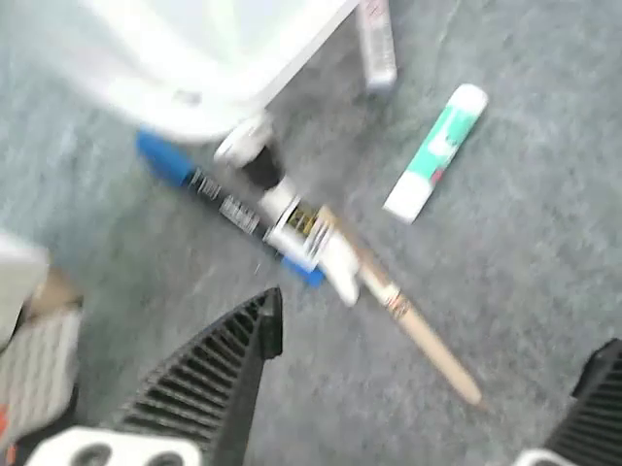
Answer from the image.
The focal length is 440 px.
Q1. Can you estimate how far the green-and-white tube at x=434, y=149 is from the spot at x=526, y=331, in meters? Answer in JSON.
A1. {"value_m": 0.120}

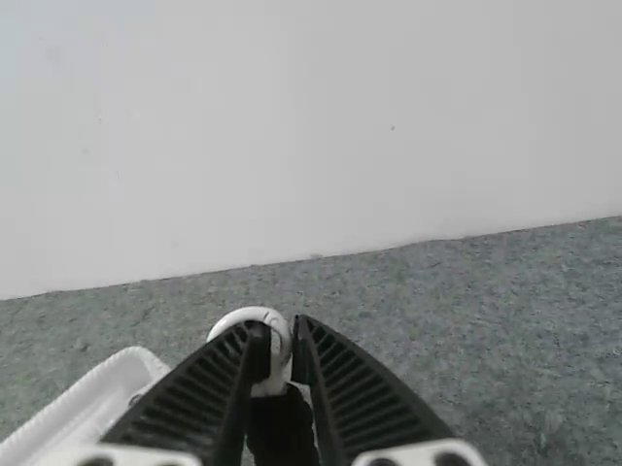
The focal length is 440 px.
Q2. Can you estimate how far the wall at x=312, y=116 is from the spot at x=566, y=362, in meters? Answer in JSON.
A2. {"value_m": 0.273}

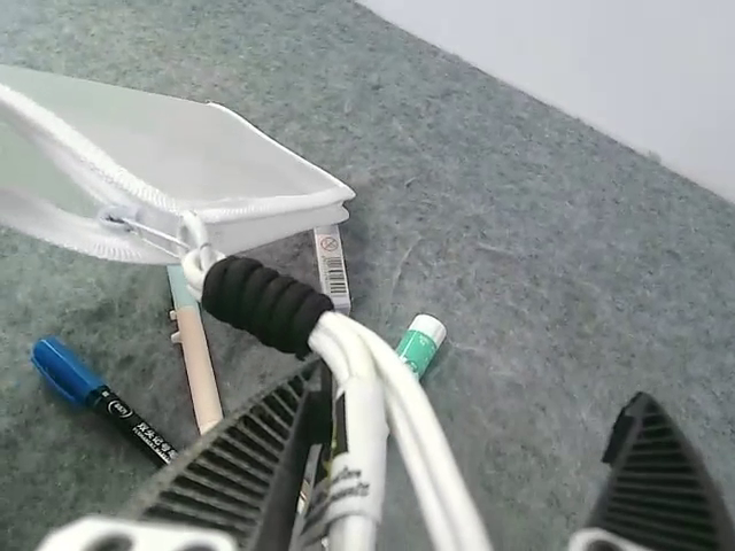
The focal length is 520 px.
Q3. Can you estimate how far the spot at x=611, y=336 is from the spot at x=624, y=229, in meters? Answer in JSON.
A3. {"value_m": 0.096}

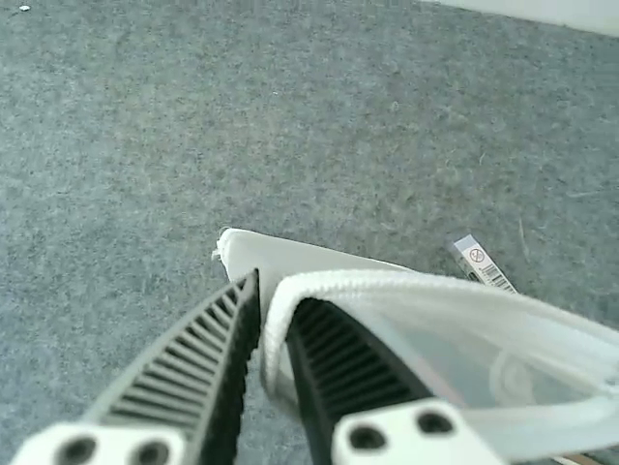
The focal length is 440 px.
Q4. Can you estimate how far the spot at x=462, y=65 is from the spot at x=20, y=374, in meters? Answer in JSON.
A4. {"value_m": 0.478}

